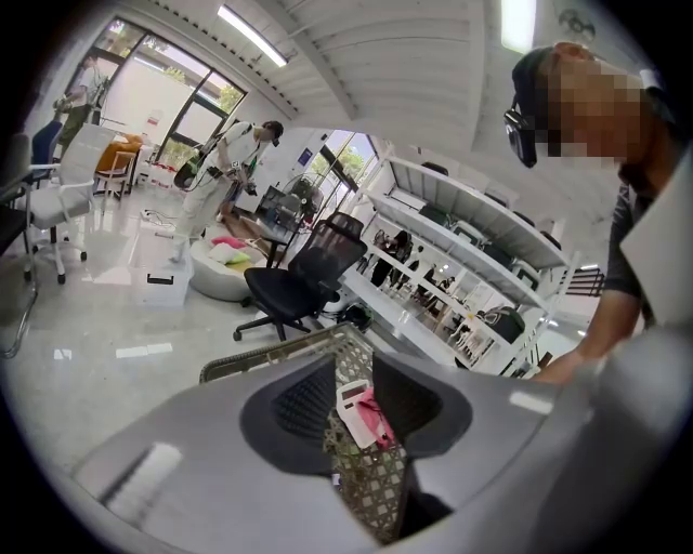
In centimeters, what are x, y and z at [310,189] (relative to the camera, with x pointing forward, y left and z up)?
(436.5, 115.5, 246.7)

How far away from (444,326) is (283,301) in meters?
4.981

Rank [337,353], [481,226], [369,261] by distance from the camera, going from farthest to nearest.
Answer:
1. [369,261]
2. [481,226]
3. [337,353]

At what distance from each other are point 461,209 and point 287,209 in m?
3.063

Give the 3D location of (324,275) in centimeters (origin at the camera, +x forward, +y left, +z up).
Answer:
(129.7, 20.6, -0.7)

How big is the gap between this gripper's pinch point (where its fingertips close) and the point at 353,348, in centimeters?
55.3

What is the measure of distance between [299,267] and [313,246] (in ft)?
0.721

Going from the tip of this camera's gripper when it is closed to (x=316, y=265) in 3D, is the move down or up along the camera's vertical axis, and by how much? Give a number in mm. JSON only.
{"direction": "up", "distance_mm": 126}

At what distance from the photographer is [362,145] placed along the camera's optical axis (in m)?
5.489

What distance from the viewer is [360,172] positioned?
6.432m

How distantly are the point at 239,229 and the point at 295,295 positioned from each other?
2.285 metres

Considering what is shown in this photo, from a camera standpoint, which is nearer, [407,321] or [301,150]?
[407,321]

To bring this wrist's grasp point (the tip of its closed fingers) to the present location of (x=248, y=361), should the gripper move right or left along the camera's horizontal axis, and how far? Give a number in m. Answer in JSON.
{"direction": "left", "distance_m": 0.238}

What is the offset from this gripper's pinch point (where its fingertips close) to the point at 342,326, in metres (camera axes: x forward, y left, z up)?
(0.593, 0.040, -0.177)

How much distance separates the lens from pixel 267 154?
297.9 cm

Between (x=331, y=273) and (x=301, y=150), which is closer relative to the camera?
(x=331, y=273)

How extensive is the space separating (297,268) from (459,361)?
1.702 m

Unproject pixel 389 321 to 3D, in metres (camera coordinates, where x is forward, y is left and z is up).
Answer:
(1.247, -0.312, -0.378)

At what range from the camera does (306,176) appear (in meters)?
4.259

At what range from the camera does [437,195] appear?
148.4 centimetres

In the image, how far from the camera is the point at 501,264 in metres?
1.076

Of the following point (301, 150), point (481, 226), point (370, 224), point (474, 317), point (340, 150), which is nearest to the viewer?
point (474, 317)

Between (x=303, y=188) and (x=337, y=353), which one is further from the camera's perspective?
(x=303, y=188)

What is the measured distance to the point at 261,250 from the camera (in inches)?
89.79

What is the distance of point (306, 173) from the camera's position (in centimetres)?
418.0

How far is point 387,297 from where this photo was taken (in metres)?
1.803

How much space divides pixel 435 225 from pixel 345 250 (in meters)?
0.742
